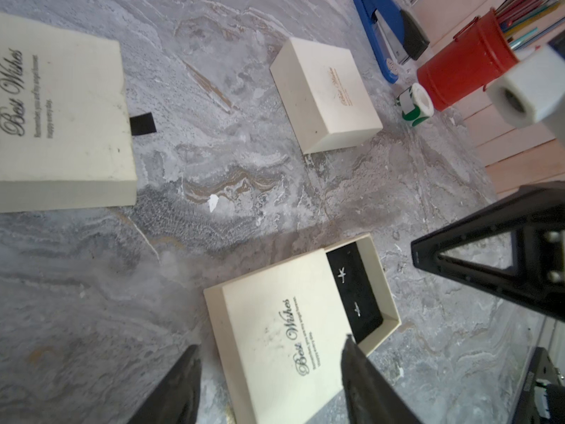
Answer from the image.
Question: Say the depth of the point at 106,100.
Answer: ~11.5 centimeters

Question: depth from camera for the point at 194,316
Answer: ~14.1 centimeters

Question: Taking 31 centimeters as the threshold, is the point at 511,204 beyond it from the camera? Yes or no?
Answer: no

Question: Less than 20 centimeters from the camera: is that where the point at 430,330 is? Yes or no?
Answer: no

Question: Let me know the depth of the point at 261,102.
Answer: ~22.3 centimeters

